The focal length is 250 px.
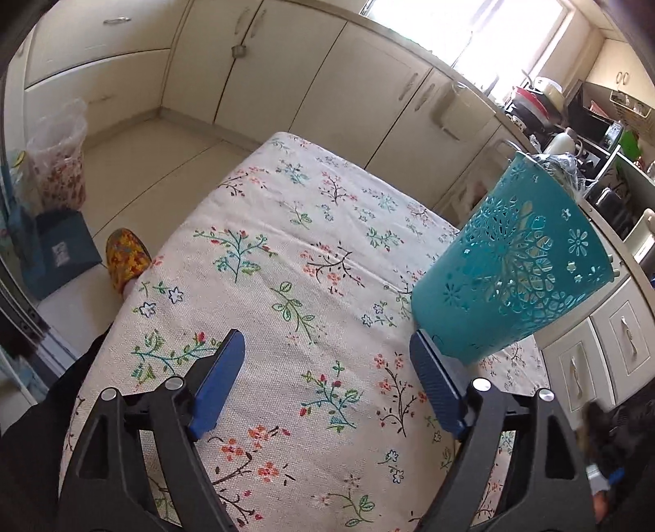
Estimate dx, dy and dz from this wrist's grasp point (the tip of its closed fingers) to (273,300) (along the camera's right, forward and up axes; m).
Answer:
(-0.032, 0.023, 0.013)

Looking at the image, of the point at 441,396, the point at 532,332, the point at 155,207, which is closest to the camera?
the point at 441,396

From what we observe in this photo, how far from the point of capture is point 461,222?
86.2cm

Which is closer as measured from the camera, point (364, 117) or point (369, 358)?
point (369, 358)

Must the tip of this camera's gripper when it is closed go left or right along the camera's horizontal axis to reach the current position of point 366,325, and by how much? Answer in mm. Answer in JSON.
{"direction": "right", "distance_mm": 29}

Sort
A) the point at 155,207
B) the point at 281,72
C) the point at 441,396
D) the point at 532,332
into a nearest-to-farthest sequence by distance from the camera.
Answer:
the point at 441,396, the point at 532,332, the point at 155,207, the point at 281,72

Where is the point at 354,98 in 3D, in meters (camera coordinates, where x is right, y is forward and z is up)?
(0.114, 0.829, 0.654)

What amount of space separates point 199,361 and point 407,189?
3.694 feet

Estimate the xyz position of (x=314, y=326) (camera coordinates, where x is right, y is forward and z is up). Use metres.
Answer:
(-0.007, 0.156, -0.039)

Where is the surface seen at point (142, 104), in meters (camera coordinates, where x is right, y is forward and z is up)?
(-0.873, 0.775, 0.765)

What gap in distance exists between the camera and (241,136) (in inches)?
39.68

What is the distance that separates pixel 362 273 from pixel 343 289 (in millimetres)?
31

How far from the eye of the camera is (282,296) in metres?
0.159

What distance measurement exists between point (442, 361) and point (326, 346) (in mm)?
77

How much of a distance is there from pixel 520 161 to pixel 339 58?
93.7 centimetres

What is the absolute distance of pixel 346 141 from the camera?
0.965 meters

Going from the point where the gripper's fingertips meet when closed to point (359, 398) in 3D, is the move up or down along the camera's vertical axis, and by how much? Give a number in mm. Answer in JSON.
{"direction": "down", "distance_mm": 45}

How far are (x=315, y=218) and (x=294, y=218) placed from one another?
2.2 cm

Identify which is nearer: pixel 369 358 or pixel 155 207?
pixel 369 358

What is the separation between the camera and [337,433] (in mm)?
116

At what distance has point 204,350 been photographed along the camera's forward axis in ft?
0.367

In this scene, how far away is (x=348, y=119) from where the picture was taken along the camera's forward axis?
0.895 meters

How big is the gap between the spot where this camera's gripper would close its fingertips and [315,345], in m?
0.023

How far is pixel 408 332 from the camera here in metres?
0.191

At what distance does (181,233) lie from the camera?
0.148m

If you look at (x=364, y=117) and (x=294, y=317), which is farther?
(x=364, y=117)

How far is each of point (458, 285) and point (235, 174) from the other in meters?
0.213
